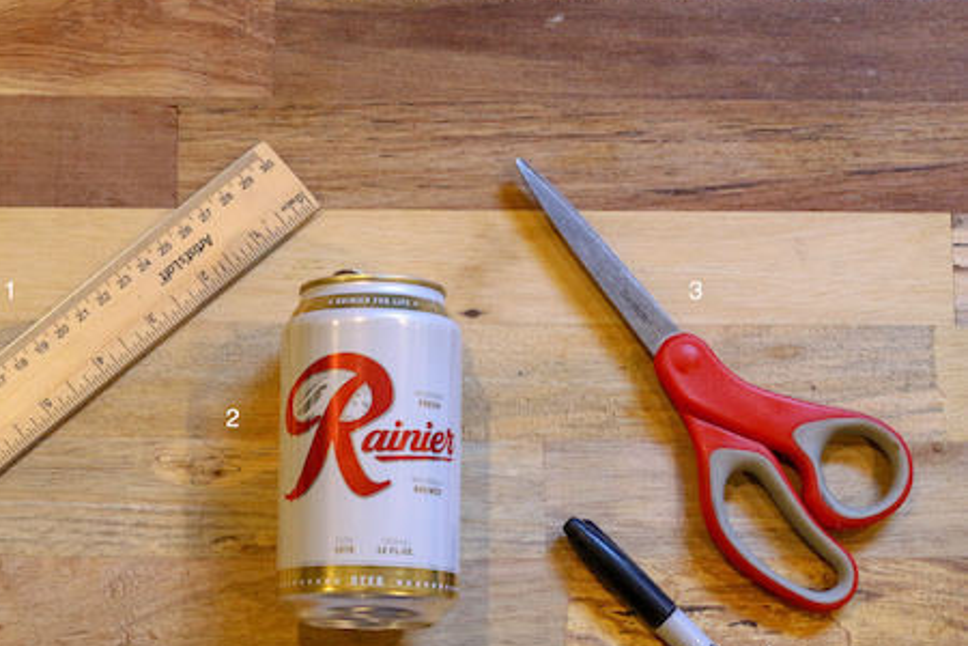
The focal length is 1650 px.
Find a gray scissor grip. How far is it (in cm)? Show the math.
Location: (790, 513)
Endpoints: (713, 453), (846, 597)
Size in the image = sqrt((846 - 713)^2 + (597 - 453)^2) = 196 px
True size: about 7.2 cm
Distance = focal length * true size / size in the image = 1650 * 7.2 / 196 = 60.6 cm
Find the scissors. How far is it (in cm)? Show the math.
Location: (741, 427)
Endpoints: (517, 164), (852, 591)
Size in the image = sqrt((852 - 517)^2 + (591 - 164)^2) = 543 px
True size: about 20.1 cm
Distance = focal length * true size / size in the image = 1650 * 20.1 / 543 = 61.1 cm
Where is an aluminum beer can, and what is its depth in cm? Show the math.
Location: (368, 455)
Endpoints: (368, 627), (373, 274)
Size in the image = sqrt((373 - 368)^2 + (627 - 274)^2) = 353 px
True size: about 12.2 cm
Distance = focal length * true size / size in the image = 1650 * 12.2 / 353 = 57.0 cm
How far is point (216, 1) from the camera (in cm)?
64.4
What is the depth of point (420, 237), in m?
0.63
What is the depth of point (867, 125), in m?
0.64
